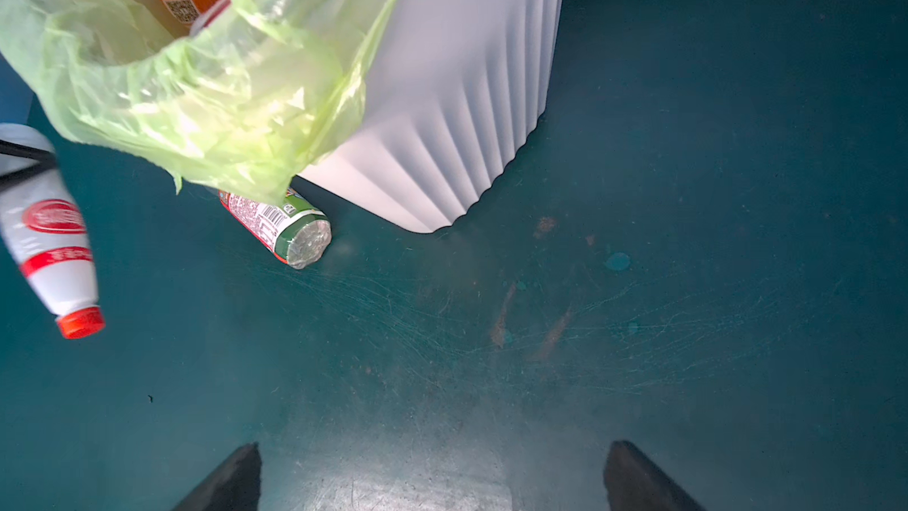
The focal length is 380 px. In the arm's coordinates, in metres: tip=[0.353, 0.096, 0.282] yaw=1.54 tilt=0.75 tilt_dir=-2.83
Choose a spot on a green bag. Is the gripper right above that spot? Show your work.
Green bag: at (232, 104)
Going straight down, the gripper lands at: (511, 373)
Offset right in the picture ≈ -0.044 m
Offset up in the picture ≈ 0.084 m
Picture right, in the arm's axes = (cos(yaw), sin(yaw)) = (cos(1.54), sin(1.54)) = (0.031, 1.000)
Picture up, in the arm's axes = (-sin(yaw), cos(yaw)) = (-1.000, 0.031)
Move = offset right × picture right + offset up × picture up = -0.044 × (0.031, 1.000) + 0.084 × (-1.000, 0.031) = (-0.085, -0.041) m
Goal = tip + move = (0.353, 0.096) + (-0.085, -0.041) = (0.268, 0.055) m
Distance to move = √((-0.085)² + (-0.041)²) = 0.094 m
Lined up (within 0.02 m)? 0.094 ≥ 0.02, so no
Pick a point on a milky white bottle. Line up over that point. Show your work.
Milky white bottle: at (39, 220)
Going straight down, the gripper lands at: (511, 373)
Offset right in the picture ≈ -0.407 m
Offset up in the picture ≈ 0.129 m
Picture right, in the arm's axes = (cos(yaw), sin(yaw)) = (cos(1.54), sin(1.54)) = (0.031, 1.000)
Picture up, in the arm's axes = (-sin(yaw), cos(yaw)) = (-1.000, 0.031)
Move = offset right × picture right + offset up × picture up = -0.407 × (0.031, 1.000) + 0.129 × (-1.000, 0.031) = (-0.142, -0.403) m
Goal = tip + move = (0.353, 0.096) + (-0.142, -0.403) = (0.211, -0.307) m
Distance to move = √((-0.142)² + (-0.403)²) = 0.427 m
Lined up already (within 0.02 m)? 0.427 ≥ 0.02, so no
